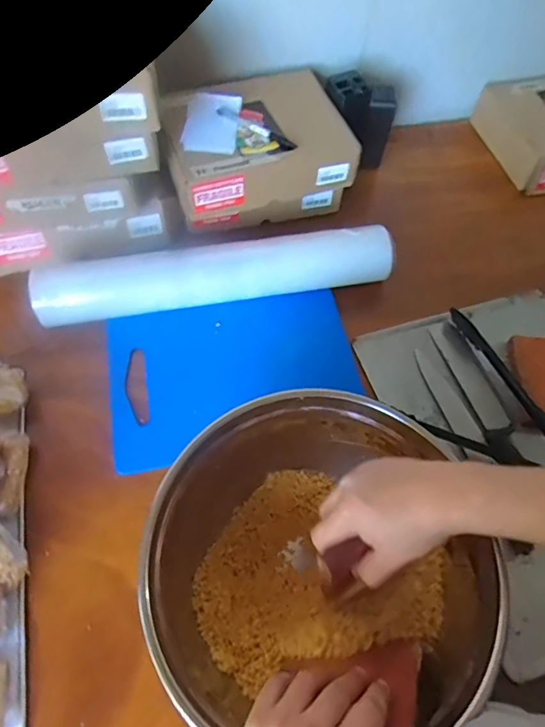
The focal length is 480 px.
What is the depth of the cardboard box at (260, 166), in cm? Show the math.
Edges: (170, 171), (357, 139)
Actual size ≈ 30.5 cm
Size in the image = √((357 − 170)² + (171 − 139)²) = 190 px
Distance from the camera = focal length × actual size / size in the image = 480 × 30.5 / 190 = 77.1 cm
